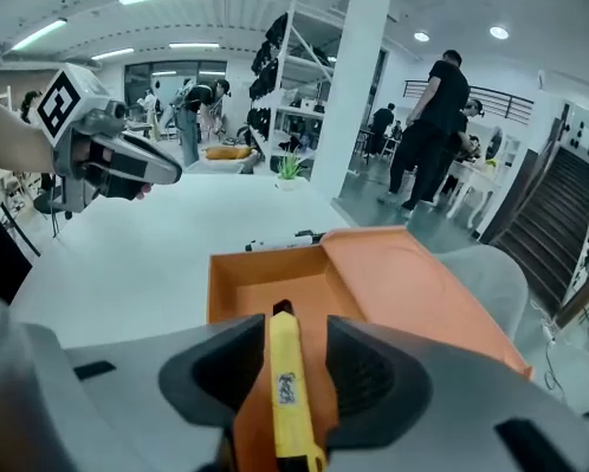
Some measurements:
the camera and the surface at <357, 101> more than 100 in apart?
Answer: no
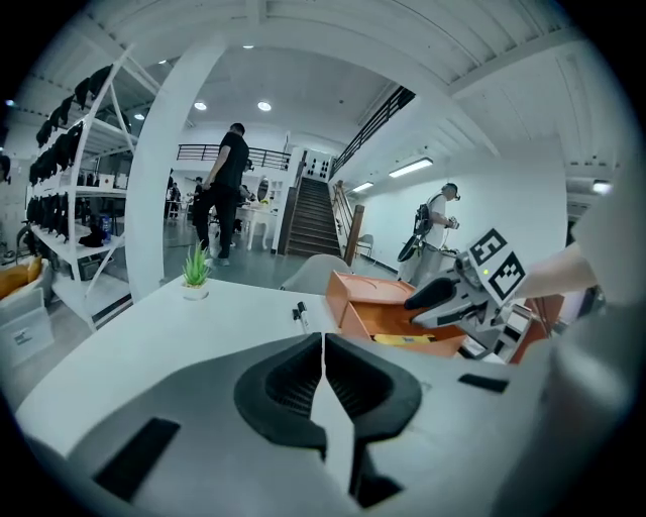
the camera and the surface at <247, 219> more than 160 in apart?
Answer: no
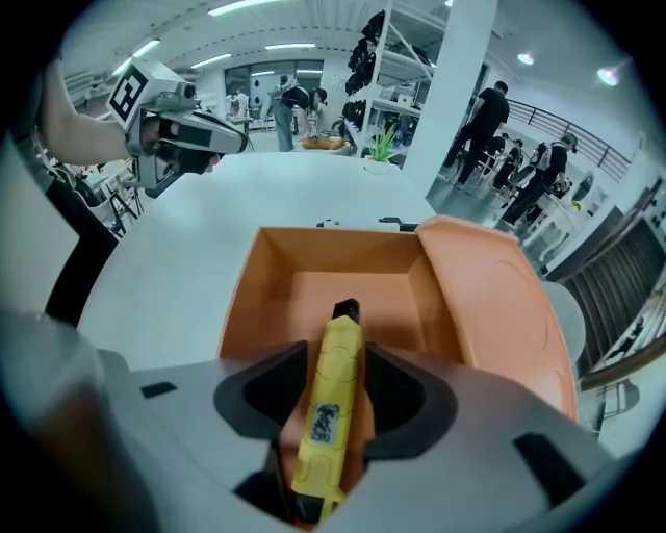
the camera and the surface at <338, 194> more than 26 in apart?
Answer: no
